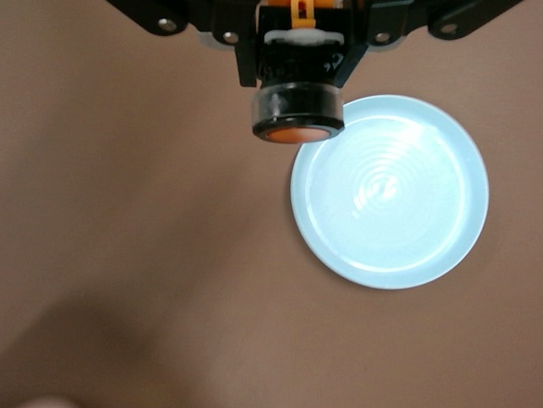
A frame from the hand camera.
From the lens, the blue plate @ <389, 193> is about 36 centimeters away.
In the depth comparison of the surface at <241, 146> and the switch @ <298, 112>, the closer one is the switch @ <298, 112>.
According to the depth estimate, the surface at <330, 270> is 36 centimeters from the camera.
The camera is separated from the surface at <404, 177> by 36 centimeters.
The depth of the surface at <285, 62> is 13 centimeters.
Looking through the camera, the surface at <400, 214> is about 36 centimeters away.
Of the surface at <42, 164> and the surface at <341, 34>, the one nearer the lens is the surface at <341, 34>.
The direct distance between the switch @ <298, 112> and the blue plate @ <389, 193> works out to 26 centimeters.
